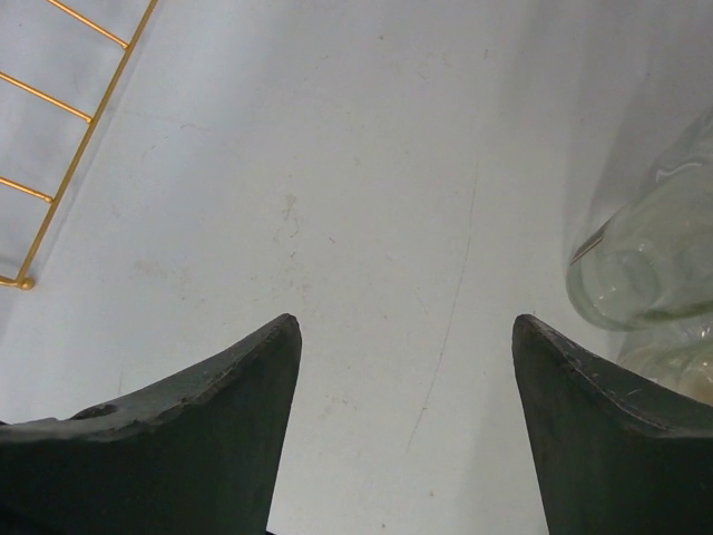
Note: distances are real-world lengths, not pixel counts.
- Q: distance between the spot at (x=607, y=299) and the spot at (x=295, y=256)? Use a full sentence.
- Taking depth into account, the spot at (x=607, y=299) and the spot at (x=295, y=256) are 260 millimetres apart.
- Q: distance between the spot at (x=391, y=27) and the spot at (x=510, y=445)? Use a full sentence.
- Taking depth into account, the spot at (x=391, y=27) and the spot at (x=510, y=445) are 406 millimetres apart.
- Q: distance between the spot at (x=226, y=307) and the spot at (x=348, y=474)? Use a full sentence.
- Taking depth into account, the spot at (x=226, y=307) and the spot at (x=348, y=474) are 177 millimetres apart.
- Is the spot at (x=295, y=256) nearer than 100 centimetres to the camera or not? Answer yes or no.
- yes
